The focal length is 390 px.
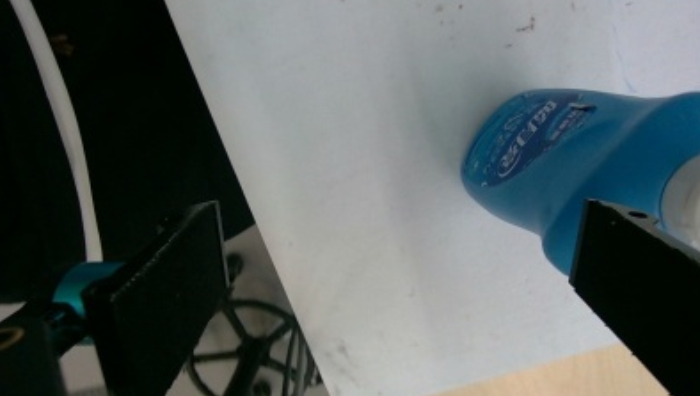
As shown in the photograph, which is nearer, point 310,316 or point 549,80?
point 549,80

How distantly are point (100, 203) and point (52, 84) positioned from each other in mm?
102

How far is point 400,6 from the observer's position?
274 millimetres

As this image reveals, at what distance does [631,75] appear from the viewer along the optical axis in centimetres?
28.0

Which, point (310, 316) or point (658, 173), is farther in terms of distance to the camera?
point (310, 316)

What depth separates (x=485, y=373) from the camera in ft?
1.12

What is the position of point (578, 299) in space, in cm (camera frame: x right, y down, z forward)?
(19.4, 8.6, 32.4)

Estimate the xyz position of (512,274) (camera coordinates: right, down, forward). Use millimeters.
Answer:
(136, 64, 320)

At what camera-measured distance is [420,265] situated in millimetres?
320

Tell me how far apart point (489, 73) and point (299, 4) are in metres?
0.15

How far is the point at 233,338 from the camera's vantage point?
1039 mm

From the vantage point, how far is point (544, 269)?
31.8cm

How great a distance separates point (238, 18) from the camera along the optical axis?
10.97 inches

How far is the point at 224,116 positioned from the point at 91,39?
0.15m

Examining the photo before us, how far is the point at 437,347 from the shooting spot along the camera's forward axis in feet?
1.11

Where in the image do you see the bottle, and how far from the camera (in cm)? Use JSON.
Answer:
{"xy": [583, 158], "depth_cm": 16.1}

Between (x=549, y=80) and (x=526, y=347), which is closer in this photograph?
(x=549, y=80)
